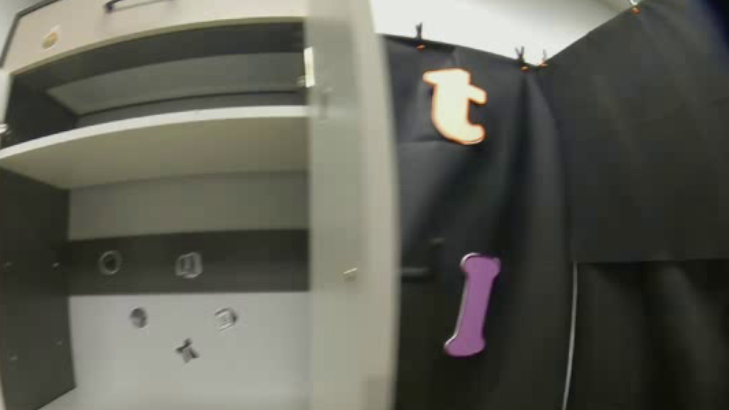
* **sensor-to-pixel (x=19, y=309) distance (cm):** 47.8
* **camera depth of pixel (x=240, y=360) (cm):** 66.9
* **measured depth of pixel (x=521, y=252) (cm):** 113.8
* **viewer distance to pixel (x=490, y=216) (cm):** 112.8
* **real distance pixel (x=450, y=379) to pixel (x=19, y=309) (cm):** 102.4
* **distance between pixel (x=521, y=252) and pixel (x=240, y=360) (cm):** 85.1
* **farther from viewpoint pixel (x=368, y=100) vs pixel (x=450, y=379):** pixel (x=450, y=379)
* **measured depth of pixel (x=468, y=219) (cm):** 111.9
